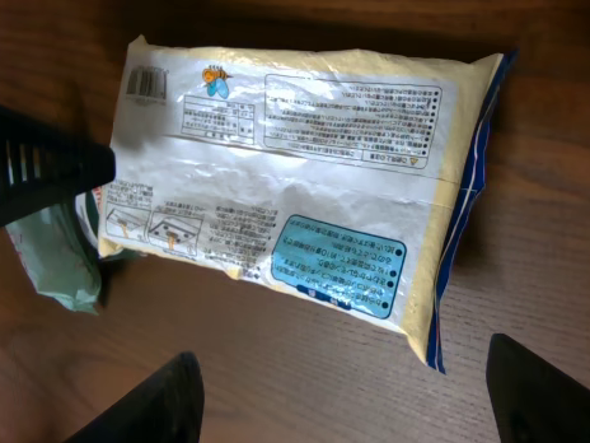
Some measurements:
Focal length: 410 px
With x set to the packet at column 299, row 183's center column, would img[:, :x] contain the barcode's center?

yes

If the packet at column 299, row 183 and the barcode are sorted by x with reverse=False, which ends up last, the packet at column 299, row 183 or the barcode?

the packet

Rotating the picture 90 degrees counterclockwise, which would sit farther right, the barcode or the packet at column 299, row 183?

the packet

